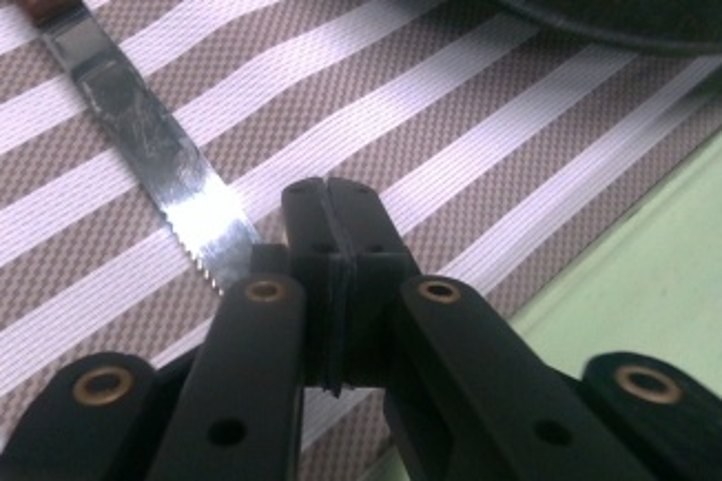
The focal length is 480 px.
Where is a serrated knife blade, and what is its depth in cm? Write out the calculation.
Position in the image: (142, 123)
Endpoints: (115, 147), (168, 110)
Size in the image = sqrt((168 - 115)^2 + (147 - 110)^2) = 65 px
Real size: about 1.5 cm
Depth = focal length * real size / size in the image = 480 * 1.5 / 65 = 11.1 cm
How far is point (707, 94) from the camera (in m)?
0.136
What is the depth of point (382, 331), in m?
0.083
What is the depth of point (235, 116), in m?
0.115
